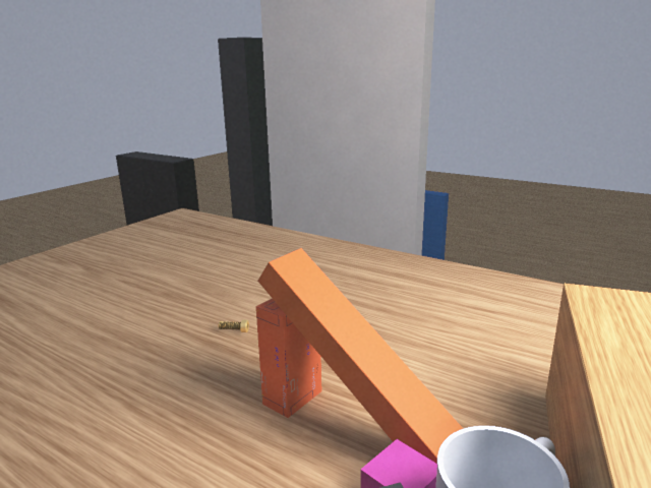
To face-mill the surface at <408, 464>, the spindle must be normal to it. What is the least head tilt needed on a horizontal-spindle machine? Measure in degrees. 90°
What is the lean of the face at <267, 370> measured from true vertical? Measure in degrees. 0°
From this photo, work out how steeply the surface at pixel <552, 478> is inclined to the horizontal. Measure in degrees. 90°
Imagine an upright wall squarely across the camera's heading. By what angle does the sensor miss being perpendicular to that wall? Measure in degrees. 70°
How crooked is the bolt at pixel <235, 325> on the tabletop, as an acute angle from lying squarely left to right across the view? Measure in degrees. 6°
